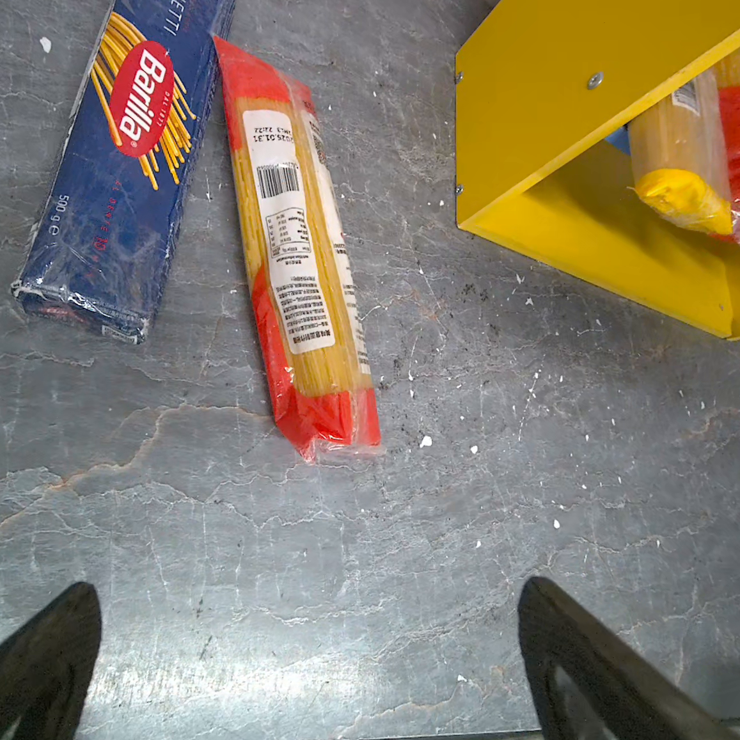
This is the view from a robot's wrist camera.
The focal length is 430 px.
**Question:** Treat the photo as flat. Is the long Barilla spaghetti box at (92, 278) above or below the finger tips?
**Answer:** above

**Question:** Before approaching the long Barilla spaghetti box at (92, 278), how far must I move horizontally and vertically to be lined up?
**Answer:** left: 11.7 cm, up: 2.1 cm

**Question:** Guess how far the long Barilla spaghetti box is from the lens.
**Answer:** 23.5 cm

